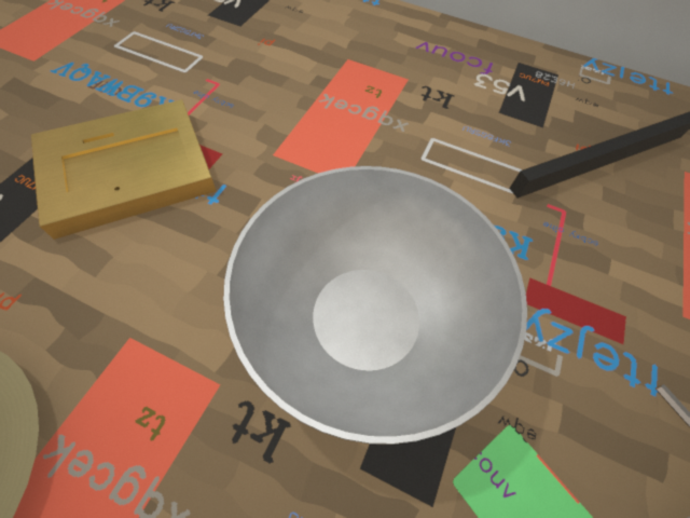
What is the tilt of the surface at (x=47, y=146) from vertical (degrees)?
around 90°
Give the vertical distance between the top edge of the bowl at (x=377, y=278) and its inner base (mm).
around 61mm
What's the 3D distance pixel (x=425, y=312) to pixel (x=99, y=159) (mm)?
around 292mm
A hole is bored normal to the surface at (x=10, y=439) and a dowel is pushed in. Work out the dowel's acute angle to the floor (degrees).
around 78°
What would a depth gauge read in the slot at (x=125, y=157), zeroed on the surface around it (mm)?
around 3mm
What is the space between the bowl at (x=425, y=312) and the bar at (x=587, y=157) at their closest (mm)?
around 98mm
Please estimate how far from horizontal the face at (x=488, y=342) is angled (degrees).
around 59°
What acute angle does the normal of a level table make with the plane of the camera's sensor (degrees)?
around 60°
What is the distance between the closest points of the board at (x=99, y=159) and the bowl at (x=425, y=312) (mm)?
around 88mm
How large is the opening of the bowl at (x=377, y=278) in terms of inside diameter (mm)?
around 168mm
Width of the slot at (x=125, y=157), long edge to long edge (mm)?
around 41mm
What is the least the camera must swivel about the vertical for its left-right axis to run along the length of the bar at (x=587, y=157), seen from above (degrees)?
around 24°
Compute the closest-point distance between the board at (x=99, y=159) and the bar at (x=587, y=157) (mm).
around 258mm
